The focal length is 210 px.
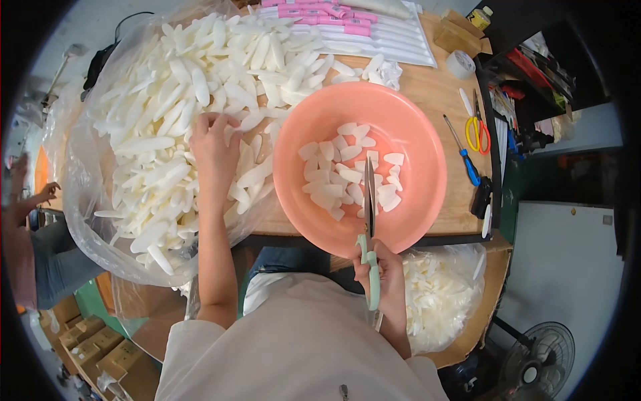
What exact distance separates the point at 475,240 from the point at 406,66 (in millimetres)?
489

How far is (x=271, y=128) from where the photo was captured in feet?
1.262

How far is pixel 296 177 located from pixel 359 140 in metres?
0.150

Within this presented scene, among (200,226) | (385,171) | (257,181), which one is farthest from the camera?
(385,171)

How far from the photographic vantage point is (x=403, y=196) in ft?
1.331

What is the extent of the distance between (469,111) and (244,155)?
1.937ft

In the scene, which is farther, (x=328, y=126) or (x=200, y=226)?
(x=328, y=126)

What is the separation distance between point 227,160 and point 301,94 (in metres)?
0.198

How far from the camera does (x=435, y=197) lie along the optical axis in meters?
0.330

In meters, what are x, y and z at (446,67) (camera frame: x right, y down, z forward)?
(0.374, -0.403, 0.397)

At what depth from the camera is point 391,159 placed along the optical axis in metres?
0.406

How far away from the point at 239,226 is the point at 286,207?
0.349 feet

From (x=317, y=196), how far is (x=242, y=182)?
0.141 meters

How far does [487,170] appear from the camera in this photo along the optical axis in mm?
419

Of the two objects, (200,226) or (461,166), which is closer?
(200,226)

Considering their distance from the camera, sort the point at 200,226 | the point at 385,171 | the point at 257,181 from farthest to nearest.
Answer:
1. the point at 385,171
2. the point at 257,181
3. the point at 200,226

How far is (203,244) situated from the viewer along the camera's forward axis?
28.2cm

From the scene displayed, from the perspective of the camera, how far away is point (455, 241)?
0.440 meters

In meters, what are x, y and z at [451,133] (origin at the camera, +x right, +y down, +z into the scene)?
(0.337, -0.184, 0.408)

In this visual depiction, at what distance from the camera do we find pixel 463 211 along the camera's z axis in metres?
0.423

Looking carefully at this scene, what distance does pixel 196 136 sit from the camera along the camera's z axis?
251 millimetres

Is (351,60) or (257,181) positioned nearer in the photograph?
(257,181)

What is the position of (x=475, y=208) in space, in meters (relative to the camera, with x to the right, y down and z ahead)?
(0.404, 0.002, 0.406)
